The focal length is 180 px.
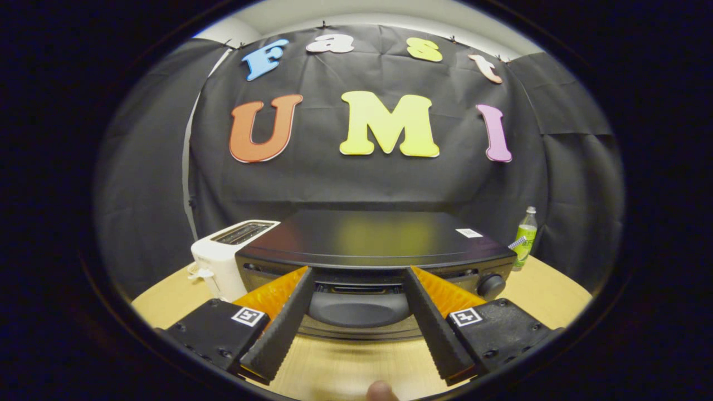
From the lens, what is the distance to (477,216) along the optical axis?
57.1 centimetres

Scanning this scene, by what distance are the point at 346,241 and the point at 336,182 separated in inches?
14.42

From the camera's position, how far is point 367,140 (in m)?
0.548

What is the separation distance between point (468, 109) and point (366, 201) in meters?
0.609

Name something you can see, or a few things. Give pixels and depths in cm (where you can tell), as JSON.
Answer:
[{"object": "toaster oven", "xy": [373, 245], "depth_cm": 20.0}, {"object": "green bottle", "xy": [527, 232]}, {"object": "white slot toaster", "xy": [223, 258], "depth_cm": 18.0}, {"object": "rounded door handle", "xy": [359, 309]}, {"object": "wooden table", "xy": [551, 295]}, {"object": "control knob", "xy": [491, 285], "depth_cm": 13.7}]

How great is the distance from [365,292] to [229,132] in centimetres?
75.9

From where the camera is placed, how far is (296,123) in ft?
1.732

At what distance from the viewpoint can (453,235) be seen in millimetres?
221

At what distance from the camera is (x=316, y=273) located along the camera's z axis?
149 mm

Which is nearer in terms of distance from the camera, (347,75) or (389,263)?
(389,263)

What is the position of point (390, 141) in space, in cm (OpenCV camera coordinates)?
(9.4, -23.1, 55.1)

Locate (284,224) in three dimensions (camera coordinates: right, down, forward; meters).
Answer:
(-0.121, 0.039, 0.264)

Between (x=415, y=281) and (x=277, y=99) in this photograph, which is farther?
(x=277, y=99)

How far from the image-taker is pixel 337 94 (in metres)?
0.534

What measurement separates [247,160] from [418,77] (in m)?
0.769

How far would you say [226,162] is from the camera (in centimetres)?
51.4

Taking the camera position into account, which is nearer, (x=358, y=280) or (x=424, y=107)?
(x=358, y=280)

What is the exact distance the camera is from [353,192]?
1.810ft
